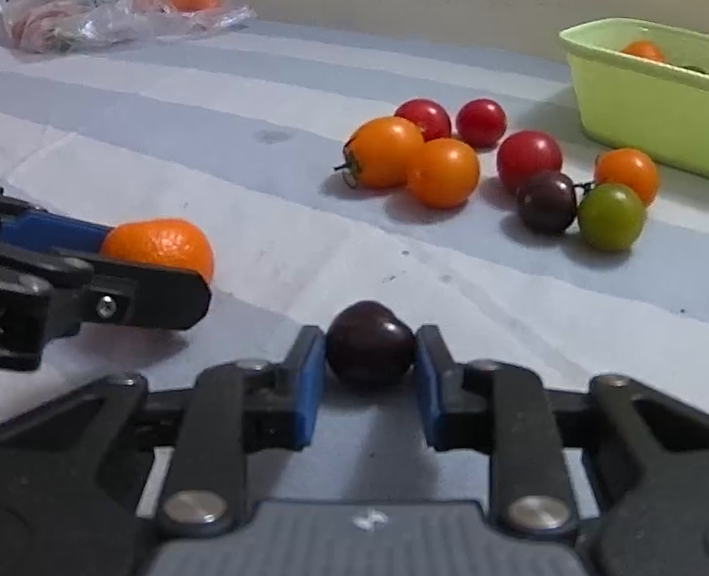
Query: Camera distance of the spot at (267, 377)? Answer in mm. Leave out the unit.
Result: 109
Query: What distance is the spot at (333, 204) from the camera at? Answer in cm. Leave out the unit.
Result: 25.5
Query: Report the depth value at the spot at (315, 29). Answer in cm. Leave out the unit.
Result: 53.2
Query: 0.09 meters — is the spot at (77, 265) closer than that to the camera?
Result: No.
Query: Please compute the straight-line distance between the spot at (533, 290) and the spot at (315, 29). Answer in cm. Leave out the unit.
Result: 42.6
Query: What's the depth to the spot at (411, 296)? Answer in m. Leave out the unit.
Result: 0.206
